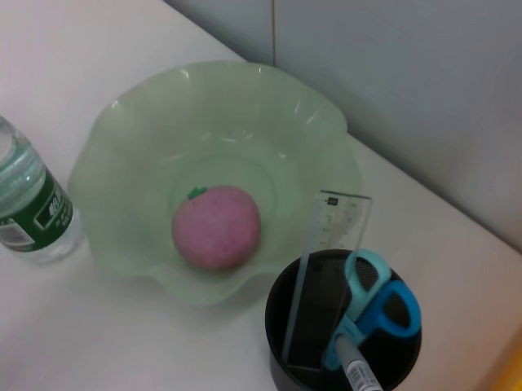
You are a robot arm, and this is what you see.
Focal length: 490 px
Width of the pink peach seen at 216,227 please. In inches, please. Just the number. 2.6
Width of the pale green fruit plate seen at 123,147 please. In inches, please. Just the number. 8.5
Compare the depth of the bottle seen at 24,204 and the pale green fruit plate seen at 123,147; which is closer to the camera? bottle
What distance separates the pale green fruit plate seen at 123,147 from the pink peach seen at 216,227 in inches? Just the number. 4.6
